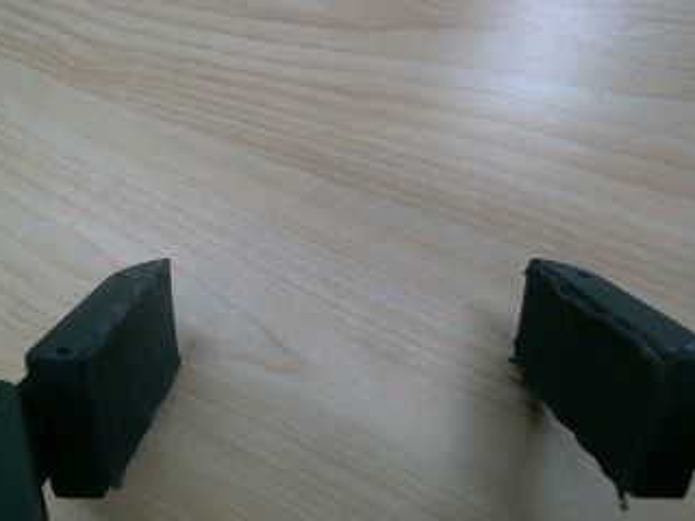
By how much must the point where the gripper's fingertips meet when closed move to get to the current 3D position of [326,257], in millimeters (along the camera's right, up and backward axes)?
(-4, 7, -3)

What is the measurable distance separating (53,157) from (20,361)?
5.9cm

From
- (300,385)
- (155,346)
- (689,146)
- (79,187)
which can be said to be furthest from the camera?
(689,146)

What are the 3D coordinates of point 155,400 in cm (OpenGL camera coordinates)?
(-3.5, -2.6, -8.3)

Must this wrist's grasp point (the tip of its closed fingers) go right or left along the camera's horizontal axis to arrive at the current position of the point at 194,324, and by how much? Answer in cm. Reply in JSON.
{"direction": "left", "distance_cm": 3.4}

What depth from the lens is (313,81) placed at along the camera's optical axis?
5.72 inches

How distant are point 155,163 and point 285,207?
39mm

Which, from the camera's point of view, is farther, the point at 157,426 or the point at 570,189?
the point at 570,189

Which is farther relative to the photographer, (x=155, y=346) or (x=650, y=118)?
(x=650, y=118)

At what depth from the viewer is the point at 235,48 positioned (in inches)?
5.94

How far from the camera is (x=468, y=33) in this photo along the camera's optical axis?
160mm

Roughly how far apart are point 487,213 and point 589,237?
0.025 meters

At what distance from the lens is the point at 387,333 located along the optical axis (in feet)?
0.351

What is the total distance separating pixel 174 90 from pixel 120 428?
0.109m

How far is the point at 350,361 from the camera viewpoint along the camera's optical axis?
10.3cm

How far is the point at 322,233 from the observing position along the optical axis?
119 millimetres

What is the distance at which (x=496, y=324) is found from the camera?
0.110 metres

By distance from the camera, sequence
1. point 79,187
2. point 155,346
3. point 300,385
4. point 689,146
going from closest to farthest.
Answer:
1. point 155,346
2. point 300,385
3. point 79,187
4. point 689,146

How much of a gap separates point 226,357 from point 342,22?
0.120m

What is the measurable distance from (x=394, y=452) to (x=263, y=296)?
4.4 cm

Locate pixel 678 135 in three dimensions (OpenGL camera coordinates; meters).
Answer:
(0.094, 0.036, -0.142)

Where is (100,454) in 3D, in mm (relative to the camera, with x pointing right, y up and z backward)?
(-33, -26, -61)

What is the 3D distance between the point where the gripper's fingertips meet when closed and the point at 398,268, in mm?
14

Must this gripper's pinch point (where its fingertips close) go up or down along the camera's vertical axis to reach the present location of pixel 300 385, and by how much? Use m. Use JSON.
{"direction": "down", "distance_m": 0.020}

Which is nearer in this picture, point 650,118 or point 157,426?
point 157,426

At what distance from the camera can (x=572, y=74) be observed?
153 millimetres

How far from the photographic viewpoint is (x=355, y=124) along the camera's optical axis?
0.450 ft
